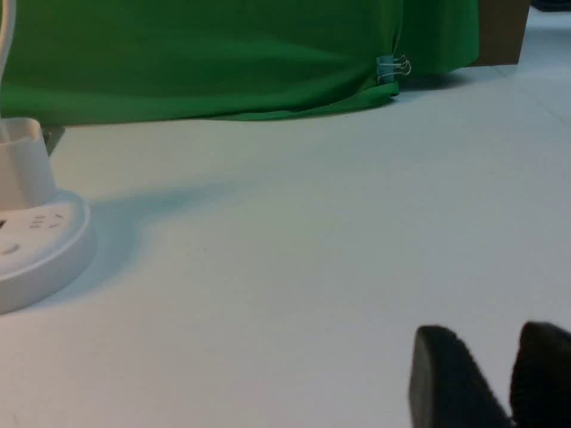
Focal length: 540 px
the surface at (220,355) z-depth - 13.1 inches.
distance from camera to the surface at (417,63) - 29.7 inches.
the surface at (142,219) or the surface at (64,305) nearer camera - The surface at (64,305).
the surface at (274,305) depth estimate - 14.7 inches.
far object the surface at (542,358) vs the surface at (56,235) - The surface at (56,235).
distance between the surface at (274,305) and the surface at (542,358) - 11.2 inches.
